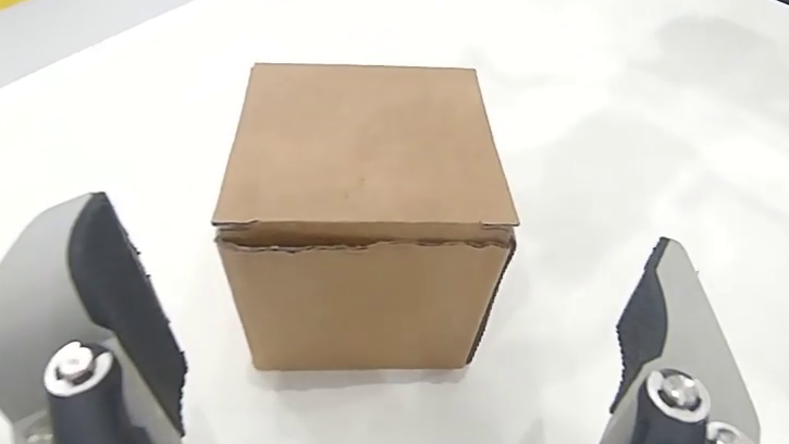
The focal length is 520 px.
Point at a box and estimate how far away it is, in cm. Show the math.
Location: (365, 220)
Opposite edges: (213, 217), (516, 217)
Apparent size = 516 − 213 = 303 px
Real size ≈ 8.0 cm
Distance from the camera = focal length × real size / apparent size = 520 × 8.0 / 303 = 13.7 cm
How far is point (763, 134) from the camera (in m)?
0.305
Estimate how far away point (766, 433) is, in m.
0.191
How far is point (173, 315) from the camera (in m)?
0.213
